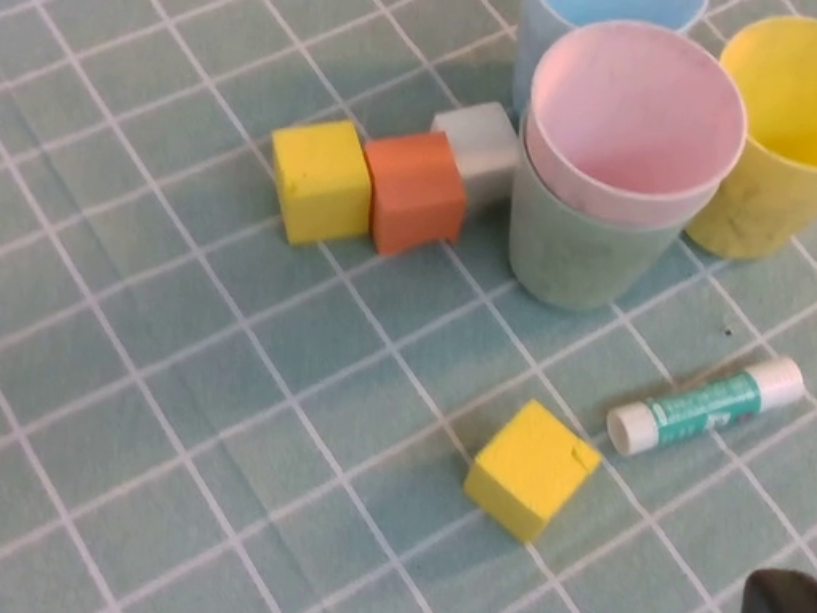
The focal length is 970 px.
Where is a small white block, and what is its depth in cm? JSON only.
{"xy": [476, 140], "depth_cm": 42.9}
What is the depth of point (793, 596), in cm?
10.5
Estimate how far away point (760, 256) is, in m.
0.458
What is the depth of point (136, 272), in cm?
41.5
